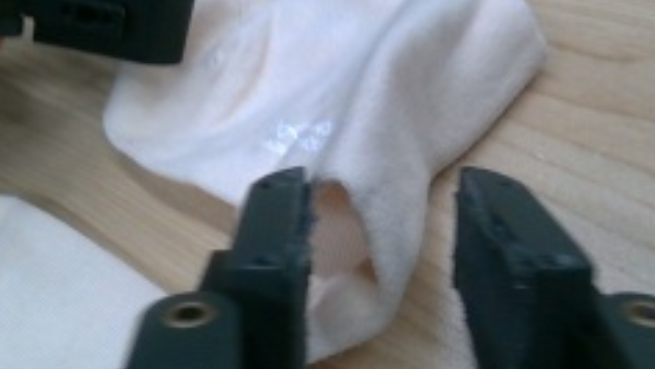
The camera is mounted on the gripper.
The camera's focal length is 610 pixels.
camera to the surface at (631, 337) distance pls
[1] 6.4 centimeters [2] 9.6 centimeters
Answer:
[1] 6.4 centimeters
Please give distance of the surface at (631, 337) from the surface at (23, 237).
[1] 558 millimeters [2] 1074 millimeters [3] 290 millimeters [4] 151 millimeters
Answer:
[4] 151 millimeters
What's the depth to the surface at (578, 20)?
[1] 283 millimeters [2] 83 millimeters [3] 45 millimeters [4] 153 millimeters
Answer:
[4] 153 millimeters
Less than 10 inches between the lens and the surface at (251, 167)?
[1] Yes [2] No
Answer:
[1] Yes
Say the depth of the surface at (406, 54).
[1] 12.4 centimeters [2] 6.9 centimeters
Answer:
[1] 12.4 centimeters
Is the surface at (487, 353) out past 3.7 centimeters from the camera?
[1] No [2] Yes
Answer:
[2] Yes
